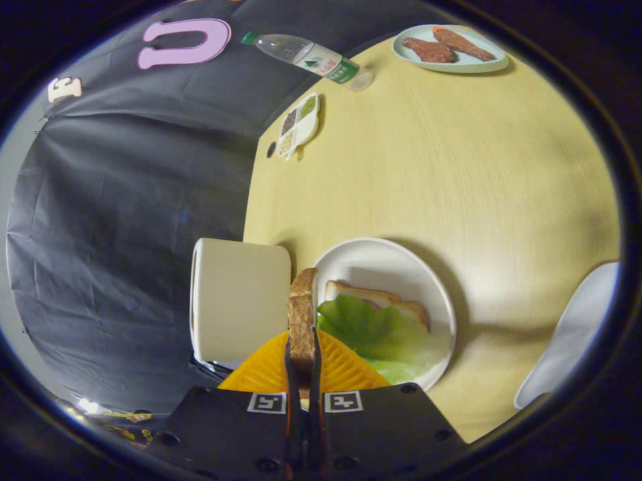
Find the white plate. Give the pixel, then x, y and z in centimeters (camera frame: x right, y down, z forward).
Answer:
(400, 257), at (7.5, 1.8, 19.5)

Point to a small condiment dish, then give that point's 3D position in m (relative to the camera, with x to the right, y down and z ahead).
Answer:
[298,125], at (-0.044, -0.288, 0.414)

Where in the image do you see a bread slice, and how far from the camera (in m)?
(301, 314), 0.114 m

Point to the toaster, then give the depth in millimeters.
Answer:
(239, 300), 304 millimeters

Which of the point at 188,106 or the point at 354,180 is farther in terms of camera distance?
the point at 188,106

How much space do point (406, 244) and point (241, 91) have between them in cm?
73.7

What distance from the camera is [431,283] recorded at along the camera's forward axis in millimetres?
169

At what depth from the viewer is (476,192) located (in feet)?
0.513

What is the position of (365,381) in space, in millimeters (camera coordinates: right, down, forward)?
(22, 73, 79)

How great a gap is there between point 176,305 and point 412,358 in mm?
901

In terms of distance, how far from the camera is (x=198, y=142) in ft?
2.259

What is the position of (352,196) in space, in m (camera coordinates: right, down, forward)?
(0.042, -0.067, 0.286)

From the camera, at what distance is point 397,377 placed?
15.9 cm

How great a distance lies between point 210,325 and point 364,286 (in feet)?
0.744

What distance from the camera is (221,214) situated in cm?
79.0

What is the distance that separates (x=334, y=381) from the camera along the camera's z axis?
0.080 metres

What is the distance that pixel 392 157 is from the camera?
9.33 inches

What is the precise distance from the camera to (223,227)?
2.632 feet

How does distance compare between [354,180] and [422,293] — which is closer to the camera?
[422,293]

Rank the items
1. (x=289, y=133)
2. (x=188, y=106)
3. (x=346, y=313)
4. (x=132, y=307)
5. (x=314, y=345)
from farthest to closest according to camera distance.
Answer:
(x=132, y=307), (x=188, y=106), (x=289, y=133), (x=346, y=313), (x=314, y=345)

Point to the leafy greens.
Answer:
[377, 331]

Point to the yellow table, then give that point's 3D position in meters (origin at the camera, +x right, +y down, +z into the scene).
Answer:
[440, 167], at (0.121, -0.085, 0.187)

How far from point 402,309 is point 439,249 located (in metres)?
0.071
